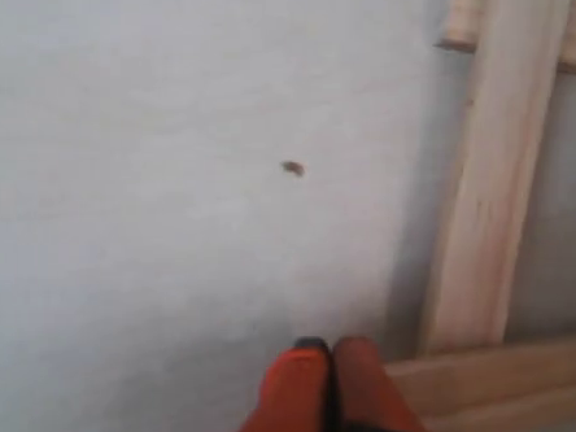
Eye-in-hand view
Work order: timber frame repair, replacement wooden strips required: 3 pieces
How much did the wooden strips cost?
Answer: I can't tell what they cost from a photo.
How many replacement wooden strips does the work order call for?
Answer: 3 pieces
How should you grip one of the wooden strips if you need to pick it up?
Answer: Pinch it across its narrow width.
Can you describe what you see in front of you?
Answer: I see a pale, flat surface with a small brown mark on it. Light wooden strips lie along the right side and the lower right, and my red gripper tips show at the bottom. The picture is somewhat blurry.
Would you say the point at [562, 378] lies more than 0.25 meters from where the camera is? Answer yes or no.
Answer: no
